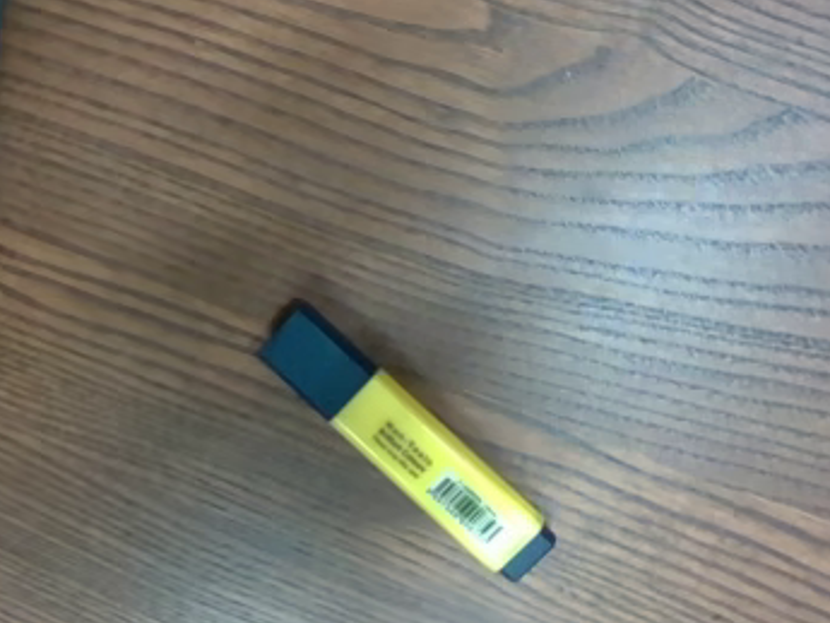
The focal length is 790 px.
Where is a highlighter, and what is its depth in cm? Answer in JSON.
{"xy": [463, 494], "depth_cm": 25.3}
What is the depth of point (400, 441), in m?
0.252
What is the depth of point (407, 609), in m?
0.277
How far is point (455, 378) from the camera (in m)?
0.264
